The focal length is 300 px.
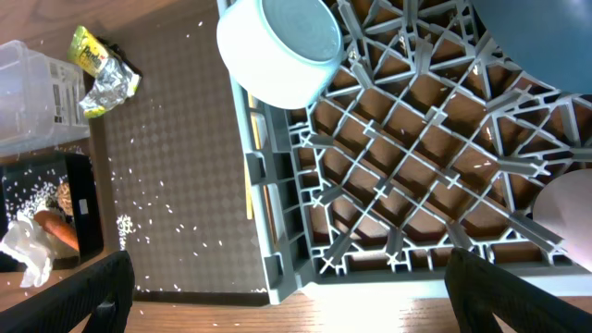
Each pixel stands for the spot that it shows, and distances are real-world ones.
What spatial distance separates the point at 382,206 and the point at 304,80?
16.1 cm

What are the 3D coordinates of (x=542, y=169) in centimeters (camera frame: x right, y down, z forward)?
(17.3, 0.3, 20.6)

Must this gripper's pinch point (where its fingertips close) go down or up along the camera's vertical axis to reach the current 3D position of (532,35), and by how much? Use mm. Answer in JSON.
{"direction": "up", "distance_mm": 108}

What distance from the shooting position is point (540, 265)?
0.27 metres

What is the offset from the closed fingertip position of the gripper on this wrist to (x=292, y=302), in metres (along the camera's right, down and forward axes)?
(0.000, 0.136, 0.275)

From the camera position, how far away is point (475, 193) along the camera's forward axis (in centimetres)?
28.0

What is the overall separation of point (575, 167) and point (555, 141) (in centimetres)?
2.8

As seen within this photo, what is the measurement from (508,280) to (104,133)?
539 mm

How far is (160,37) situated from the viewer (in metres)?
0.42

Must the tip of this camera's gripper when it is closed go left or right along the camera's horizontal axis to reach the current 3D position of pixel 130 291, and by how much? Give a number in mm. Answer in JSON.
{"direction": "left", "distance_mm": 47}

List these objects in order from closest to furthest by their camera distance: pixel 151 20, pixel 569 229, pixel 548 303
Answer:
1. pixel 548 303
2. pixel 569 229
3. pixel 151 20

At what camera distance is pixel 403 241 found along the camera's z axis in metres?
0.31

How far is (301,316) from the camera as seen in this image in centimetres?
36.7

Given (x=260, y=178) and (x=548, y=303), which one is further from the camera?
(x=260, y=178)

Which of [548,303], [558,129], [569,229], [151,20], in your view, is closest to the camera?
[548,303]

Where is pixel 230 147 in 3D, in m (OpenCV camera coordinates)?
(-0.081, -0.023, 0.389)

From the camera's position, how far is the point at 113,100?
0.45 m

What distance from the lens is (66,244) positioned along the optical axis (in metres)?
0.50

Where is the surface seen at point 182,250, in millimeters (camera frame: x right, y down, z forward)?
(-157, 121, 425)

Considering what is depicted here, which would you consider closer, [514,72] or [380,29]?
[514,72]

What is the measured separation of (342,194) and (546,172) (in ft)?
0.57

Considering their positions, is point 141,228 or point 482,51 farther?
point 141,228

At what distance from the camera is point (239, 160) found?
0.39 metres

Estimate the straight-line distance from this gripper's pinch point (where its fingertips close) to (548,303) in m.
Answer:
0.06

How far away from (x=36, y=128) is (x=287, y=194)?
1.159 feet

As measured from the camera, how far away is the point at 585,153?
0.803 feet

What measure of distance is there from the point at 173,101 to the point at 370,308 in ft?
1.21
